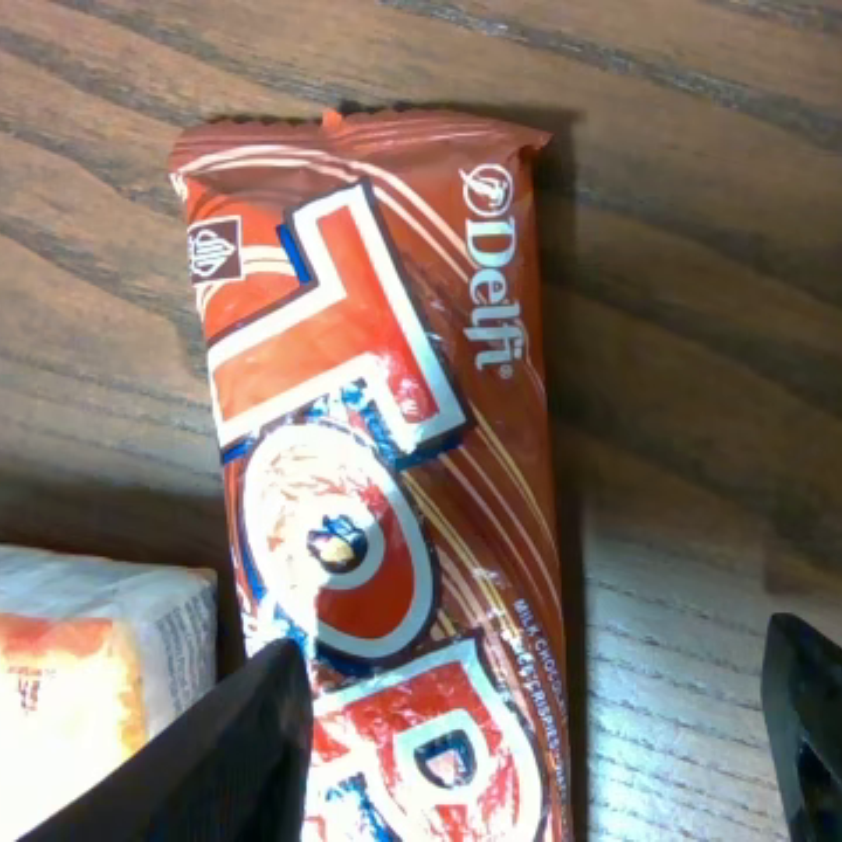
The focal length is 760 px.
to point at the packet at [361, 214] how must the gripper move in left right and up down left by 1.9cm / up by 5.5cm
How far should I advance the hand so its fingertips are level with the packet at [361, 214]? about 2.4cm
